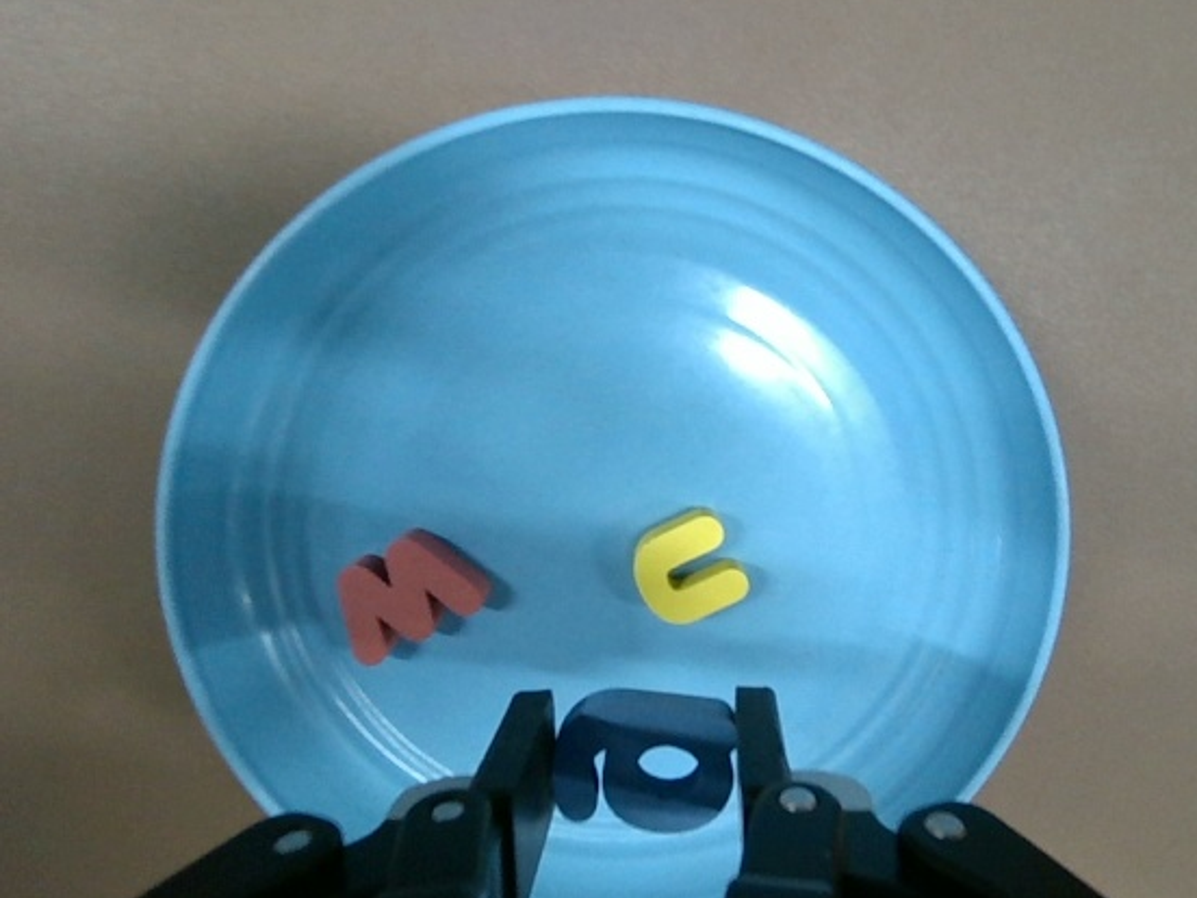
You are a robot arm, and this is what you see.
front-most of the red letter near x=415, y=595, the dark blue letter near x=653, y=766 - The dark blue letter.
the blue plate depth (from camera) - 19 cm.
true width of the red letter near x=415, y=595 - 2 cm.
the yellow letter near x=660, y=578 camera range - 20 cm.
longest side of the red letter near x=415, y=595 - 3 cm.
